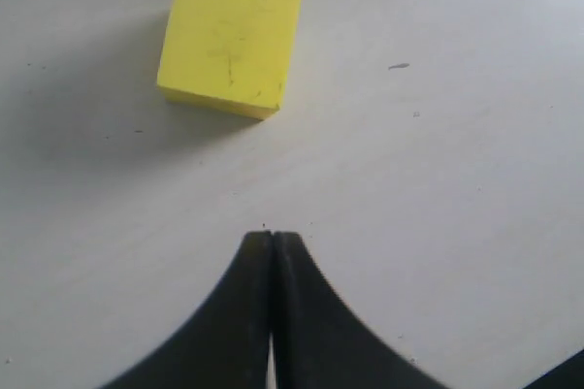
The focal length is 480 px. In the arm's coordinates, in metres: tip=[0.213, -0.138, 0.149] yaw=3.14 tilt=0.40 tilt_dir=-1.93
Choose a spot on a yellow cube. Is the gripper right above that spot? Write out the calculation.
Yellow cube: at (233, 23)
Spot straight below the gripper: (233, 197)
Offset right in the image ≈ -0.004 m
Offset up in the image ≈ 0.090 m
Image right, in the arm's axes = (cos(yaw), sin(yaw)) = (cos(3.14), sin(3.14)) = (-1.000, 0.002)
Image up, in the arm's axes = (-sin(yaw), cos(yaw)) = (-0.002, -1.000)
Move = offset right × image right + offset up × image up = -0.004 × (-1.000, 0.002) + 0.090 × (-0.002, -1.000) = (0.004, -0.090) m
New position = tip + move = (0.213, -0.138) + (0.004, -0.090) = (0.217, -0.228) m
Distance to move = √(0.004² + (-0.090)²) = 0.090 m
Lined up (within 0.02 m)? 0.090 ≥ 0.02, so no
